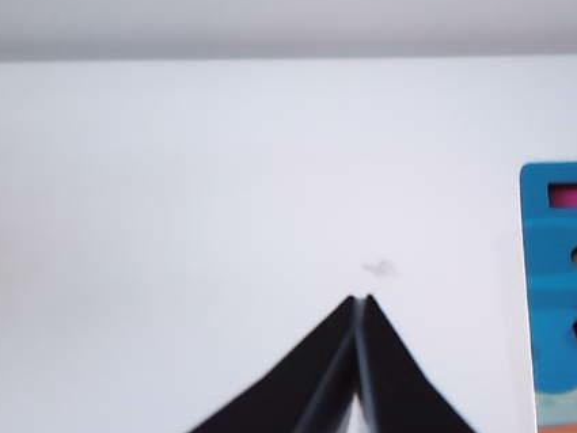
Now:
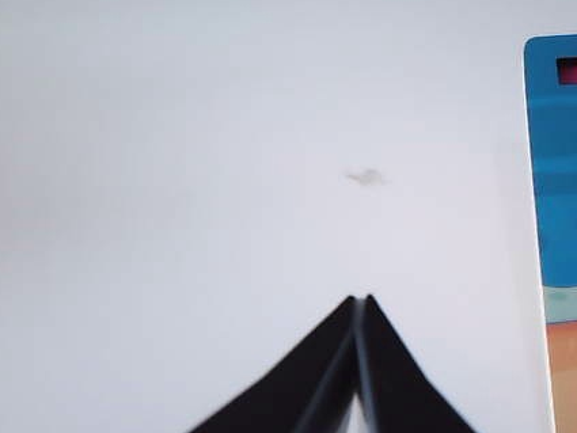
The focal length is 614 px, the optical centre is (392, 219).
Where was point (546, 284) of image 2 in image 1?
[538, 390]
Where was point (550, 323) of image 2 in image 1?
[541, 426]
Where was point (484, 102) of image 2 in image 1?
[487, 202]
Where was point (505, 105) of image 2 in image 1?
[506, 205]
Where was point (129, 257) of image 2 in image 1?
[173, 345]
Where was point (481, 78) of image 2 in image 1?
[484, 178]
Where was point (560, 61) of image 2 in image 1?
[550, 186]
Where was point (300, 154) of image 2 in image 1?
[323, 249]
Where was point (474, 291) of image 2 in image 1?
[477, 385]
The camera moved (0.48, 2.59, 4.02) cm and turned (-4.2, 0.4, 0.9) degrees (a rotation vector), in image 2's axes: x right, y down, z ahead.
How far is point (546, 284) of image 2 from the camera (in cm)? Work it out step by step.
In image 1: (538, 390)
Lens distortion: small
Corrected for the turn = (538, 390) rotated by (4.2, -0.4, -0.9) degrees = (533, 340)
Parallax in y = 340 - 284 = 56 px
Pixels from centre = 340 - 219 = 121 px
Depth = (focal length * move down - pixels from centre * move ahead) / parallax = (614 * 2.59 - 121 * 4.02) / 56 = (1590.26 - 486.42) / 56 = 1103.84 / 56 = 19.7 cm
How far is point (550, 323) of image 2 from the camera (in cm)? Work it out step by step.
In image 1: (541, 426)
Lens distortion: small
Corrected for the turn = (541, 426) rotated by (4.2, -0.4, -0.9) degrees = (536, 374)
Parallax in y = 374 - 323 = 51 px
Pixels from centre = 374 - 219 = 155 px
Depth = (focal length * move down - pixels from centre * move ahead) / parallax = (614 * 2.59 - 155 * 4.02) / 51 = (1590.26 - 623.1) / 51 = 967.16 / 51 = 19.0 cm
